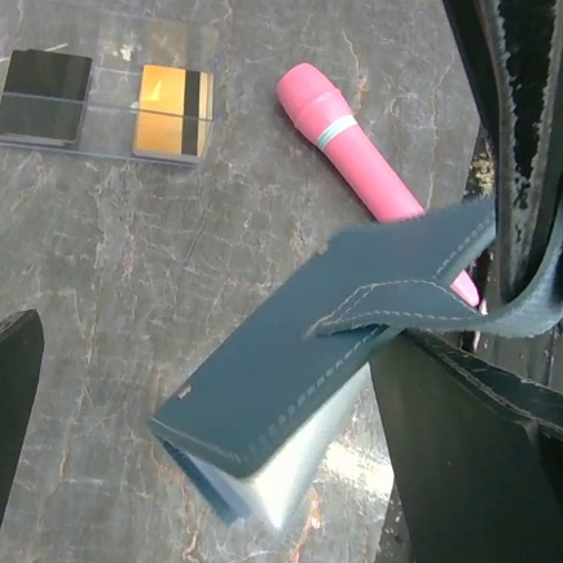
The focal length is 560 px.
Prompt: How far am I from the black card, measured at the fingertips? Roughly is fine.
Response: Looks like 34cm.

